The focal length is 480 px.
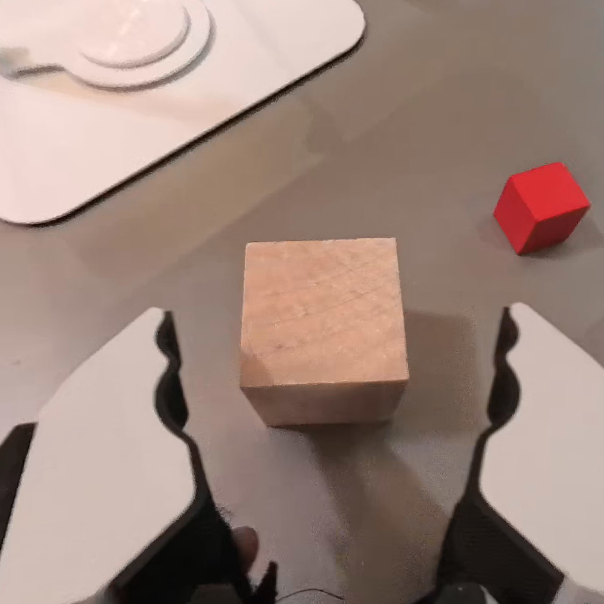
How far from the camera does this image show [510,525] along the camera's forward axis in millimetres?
63

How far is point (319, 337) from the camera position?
0.146 metres

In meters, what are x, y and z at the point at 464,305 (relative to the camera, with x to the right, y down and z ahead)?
(0.071, 0.002, 0.202)

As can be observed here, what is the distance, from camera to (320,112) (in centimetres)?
26.1

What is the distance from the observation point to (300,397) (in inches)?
5.95

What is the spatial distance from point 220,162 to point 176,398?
17.3 centimetres

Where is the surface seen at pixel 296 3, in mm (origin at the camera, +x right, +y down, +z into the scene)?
(-2, -173, 296)

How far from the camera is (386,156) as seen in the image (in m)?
0.243

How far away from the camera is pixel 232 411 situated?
7.48 inches

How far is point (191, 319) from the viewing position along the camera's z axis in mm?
210

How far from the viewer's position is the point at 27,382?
0.204 m

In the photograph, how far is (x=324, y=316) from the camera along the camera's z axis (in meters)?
0.149

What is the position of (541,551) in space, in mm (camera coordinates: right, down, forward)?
(32, 34, 60)
